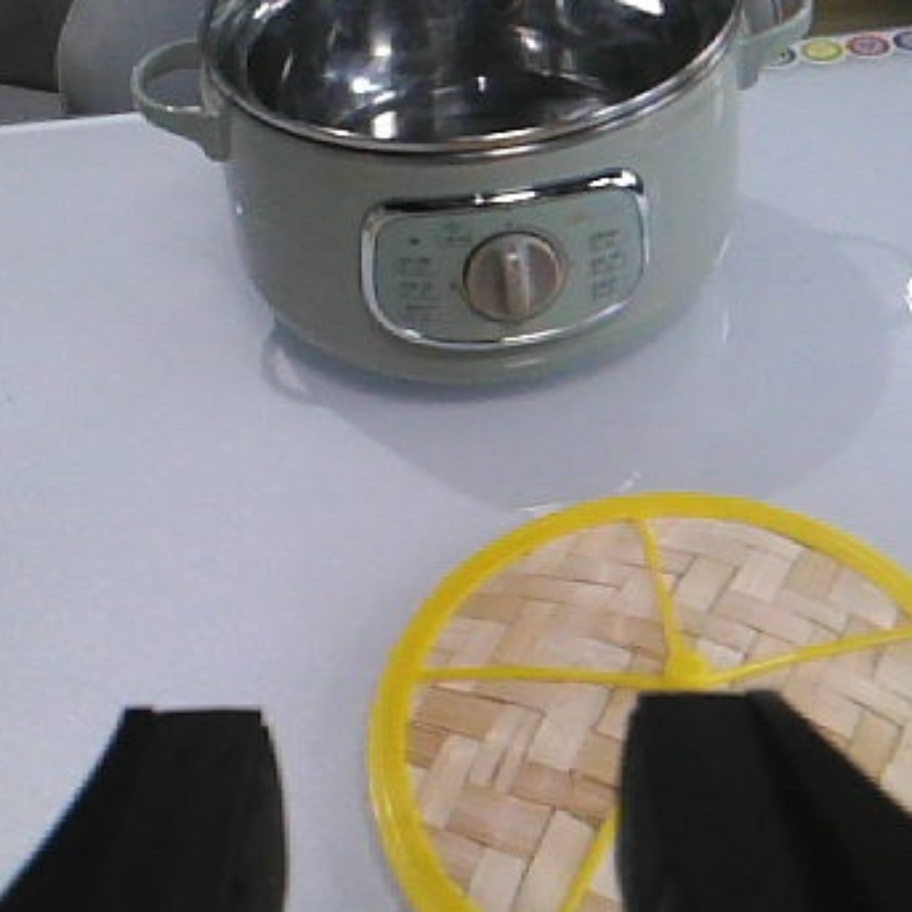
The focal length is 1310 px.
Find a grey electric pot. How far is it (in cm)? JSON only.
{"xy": [466, 251], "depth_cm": 52.9}
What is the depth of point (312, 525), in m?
0.567
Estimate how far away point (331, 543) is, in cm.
55.8
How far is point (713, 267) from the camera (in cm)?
61.6
